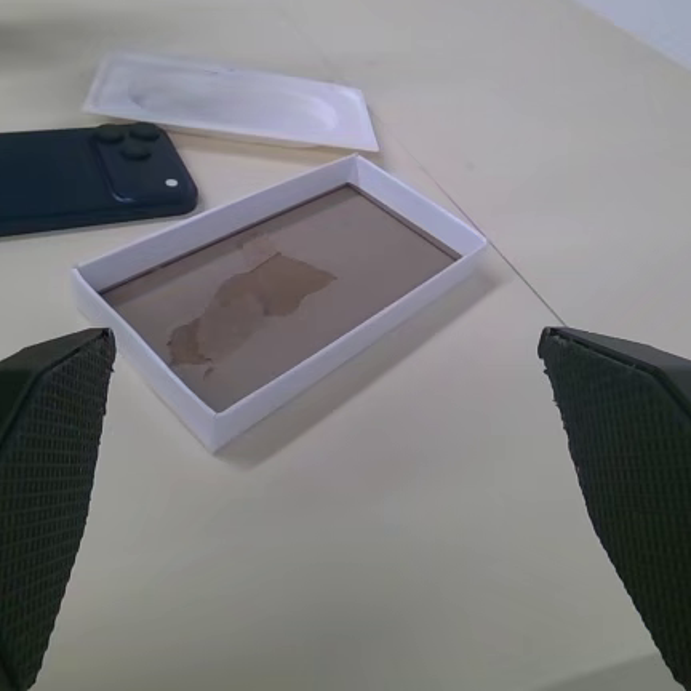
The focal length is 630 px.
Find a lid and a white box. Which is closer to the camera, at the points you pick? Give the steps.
Lid: pixel (187, 95), depth ≈ 37.7 cm
White box: pixel (215, 427), depth ≈ 20.4 cm
Compare the depths: 20.4 < 37.7
Closer: white box
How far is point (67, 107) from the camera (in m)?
0.352
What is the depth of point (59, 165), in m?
0.304
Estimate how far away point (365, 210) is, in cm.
31.6
